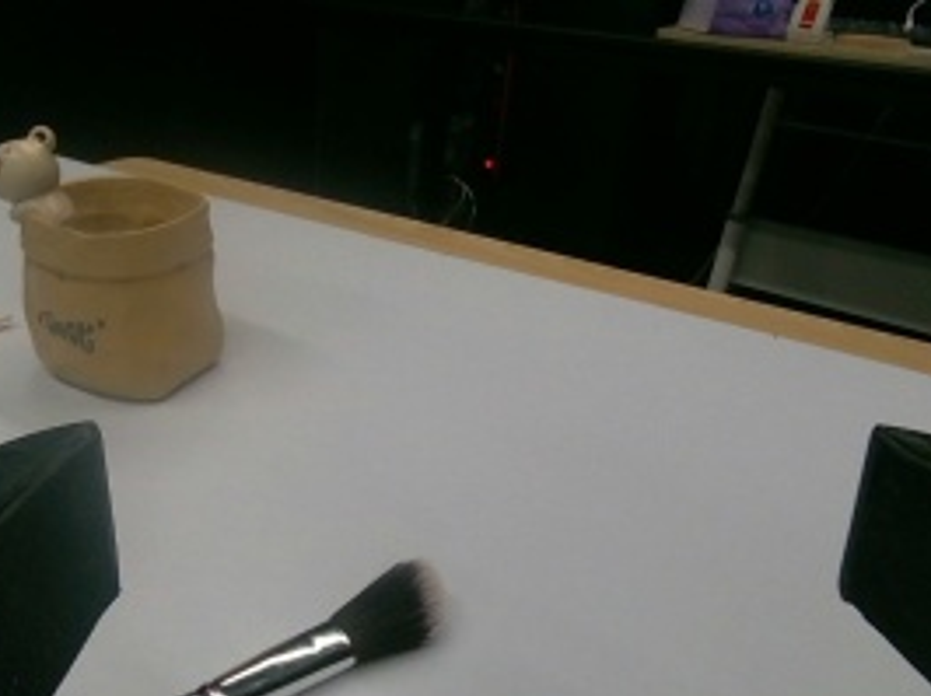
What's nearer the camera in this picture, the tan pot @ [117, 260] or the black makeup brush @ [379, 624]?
black makeup brush
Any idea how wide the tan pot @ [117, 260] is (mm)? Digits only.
75
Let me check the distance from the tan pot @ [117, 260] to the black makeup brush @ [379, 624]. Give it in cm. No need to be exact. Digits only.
18
